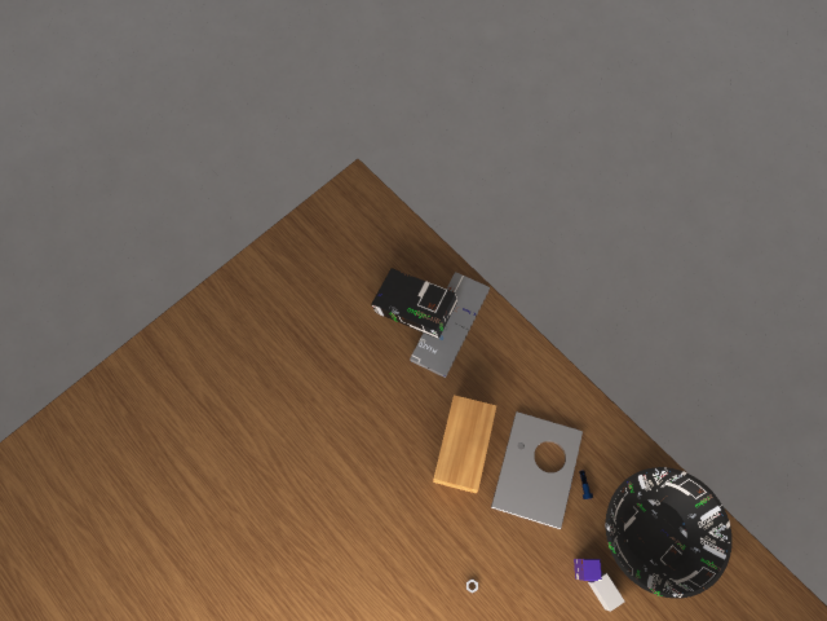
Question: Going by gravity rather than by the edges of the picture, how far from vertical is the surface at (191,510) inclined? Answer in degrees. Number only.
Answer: 90

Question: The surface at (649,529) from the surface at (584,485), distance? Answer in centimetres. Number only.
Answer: 8.9

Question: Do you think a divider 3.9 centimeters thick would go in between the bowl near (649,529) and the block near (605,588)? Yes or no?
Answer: no

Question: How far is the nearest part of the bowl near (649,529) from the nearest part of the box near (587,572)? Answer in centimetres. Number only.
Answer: 1.5

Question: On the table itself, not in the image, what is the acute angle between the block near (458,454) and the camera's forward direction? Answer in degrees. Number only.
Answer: 18

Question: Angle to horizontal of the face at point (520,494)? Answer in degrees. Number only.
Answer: 0

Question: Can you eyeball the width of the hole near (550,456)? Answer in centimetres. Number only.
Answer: 3.9

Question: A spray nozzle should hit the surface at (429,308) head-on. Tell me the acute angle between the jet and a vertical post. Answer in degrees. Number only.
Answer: 9

